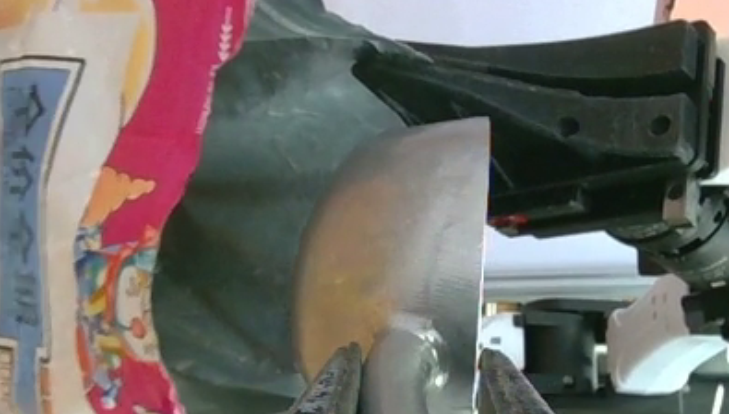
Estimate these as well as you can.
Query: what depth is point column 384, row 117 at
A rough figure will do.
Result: 0.34 meters
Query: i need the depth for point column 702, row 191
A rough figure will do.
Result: 0.33 meters
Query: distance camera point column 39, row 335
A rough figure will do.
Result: 0.23 meters
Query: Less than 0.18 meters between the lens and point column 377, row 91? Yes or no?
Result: No
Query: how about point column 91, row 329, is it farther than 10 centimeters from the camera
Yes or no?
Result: Yes
